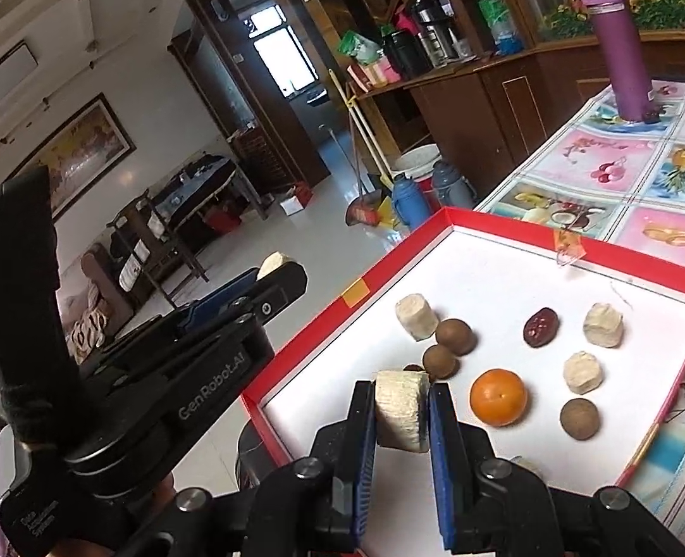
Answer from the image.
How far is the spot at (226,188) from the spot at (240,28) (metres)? Straight line: 1.715 metres.
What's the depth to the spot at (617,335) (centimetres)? It's about 18.5 centimetres away.
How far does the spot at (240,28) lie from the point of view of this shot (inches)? Approximately 119.4 inches.
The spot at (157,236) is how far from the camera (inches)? About 120.0 inches from the camera.
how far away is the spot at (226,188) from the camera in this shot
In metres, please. Looks like 4.065 metres.
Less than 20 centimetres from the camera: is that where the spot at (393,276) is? nope
